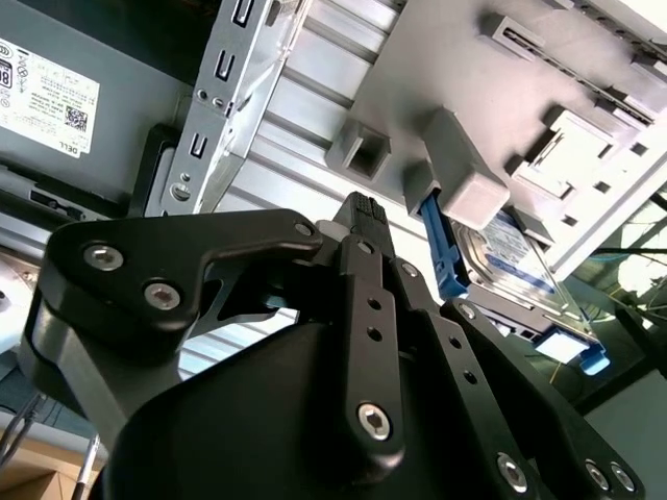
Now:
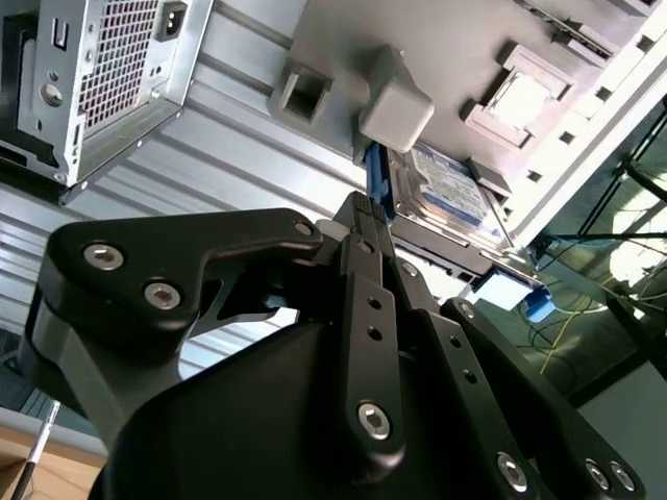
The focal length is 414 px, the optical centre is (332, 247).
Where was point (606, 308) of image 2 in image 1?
[613, 318]
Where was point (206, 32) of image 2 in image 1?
[273, 94]
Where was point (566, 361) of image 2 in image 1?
[574, 370]
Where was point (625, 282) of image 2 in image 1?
[633, 293]
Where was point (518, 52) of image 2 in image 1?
[565, 116]
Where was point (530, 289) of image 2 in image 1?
[587, 345]
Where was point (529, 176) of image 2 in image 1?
[565, 220]
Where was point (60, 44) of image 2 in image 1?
[197, 153]
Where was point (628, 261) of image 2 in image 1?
[637, 273]
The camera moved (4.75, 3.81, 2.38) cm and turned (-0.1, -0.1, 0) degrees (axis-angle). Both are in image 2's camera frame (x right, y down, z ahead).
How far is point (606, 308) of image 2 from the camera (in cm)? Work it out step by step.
Match in image 1: (613, 318)
Lens distortion: small
Without the rotation = (613, 318) rotated by (0.1, 0.1, 0) degrees = (614, 317)
Disparity in y = 317 - 308 = 9 px, too small to triangulate
Estimated depth: about 147.0 cm
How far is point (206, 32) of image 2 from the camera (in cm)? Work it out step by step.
Match in image 1: (273, 94)
Lens distortion: small
Without the rotation = (273, 94) rotated by (0.1, 0.1, 0) degrees = (274, 93)
Disparity in x = 274 - 206 = 68 px
Pixels from centre = 274 - 332 = -58 px
Depth = (focal length * move right - pixels from centre * move ahead) / disparity = (414 * 4.75 - (-58) * 2.38) / 68 = (1966.5 - (-138.04)) / 68 = 2104.54 / 68 = 30.9 cm
